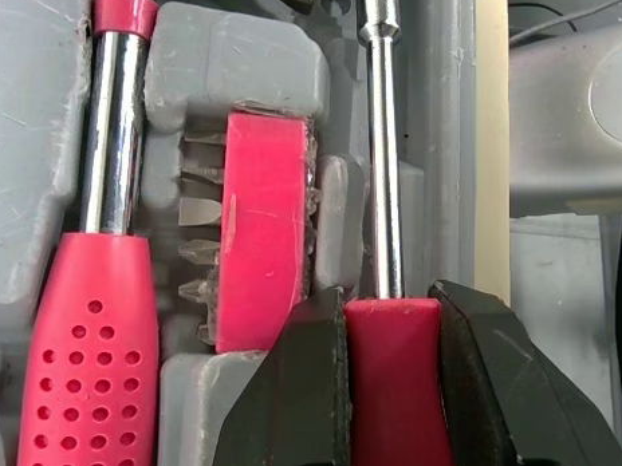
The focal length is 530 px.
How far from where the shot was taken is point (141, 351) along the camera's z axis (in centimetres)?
9.3

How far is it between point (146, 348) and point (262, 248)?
0.027 metres

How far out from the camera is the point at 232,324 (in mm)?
95

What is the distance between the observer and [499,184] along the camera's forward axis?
0.417 feet

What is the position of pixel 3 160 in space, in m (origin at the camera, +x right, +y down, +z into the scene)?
(-0.054, -0.013, 0.095)

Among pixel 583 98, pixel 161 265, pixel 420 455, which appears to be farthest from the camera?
pixel 583 98

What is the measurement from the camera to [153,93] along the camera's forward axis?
10.1 cm

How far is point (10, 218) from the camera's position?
9.3cm

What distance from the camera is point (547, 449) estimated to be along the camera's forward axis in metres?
0.057

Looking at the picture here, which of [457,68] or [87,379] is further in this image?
[457,68]

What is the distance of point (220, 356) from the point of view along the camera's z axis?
9.4cm

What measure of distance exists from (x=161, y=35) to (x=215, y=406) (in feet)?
0.229

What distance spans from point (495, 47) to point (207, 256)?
0.090m

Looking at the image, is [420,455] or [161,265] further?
[161,265]

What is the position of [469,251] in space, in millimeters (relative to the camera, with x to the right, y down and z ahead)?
(33, 4, 107)

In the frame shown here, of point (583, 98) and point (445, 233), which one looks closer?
point (445, 233)

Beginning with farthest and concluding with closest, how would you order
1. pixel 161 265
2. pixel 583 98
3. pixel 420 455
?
pixel 583 98, pixel 161 265, pixel 420 455

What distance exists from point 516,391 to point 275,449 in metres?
0.030

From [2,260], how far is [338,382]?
63 millimetres

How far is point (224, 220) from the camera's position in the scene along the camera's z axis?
0.098 meters

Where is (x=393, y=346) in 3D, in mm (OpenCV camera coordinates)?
(14, 19, 86)

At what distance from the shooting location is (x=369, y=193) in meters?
0.106

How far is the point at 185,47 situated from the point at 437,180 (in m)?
0.056
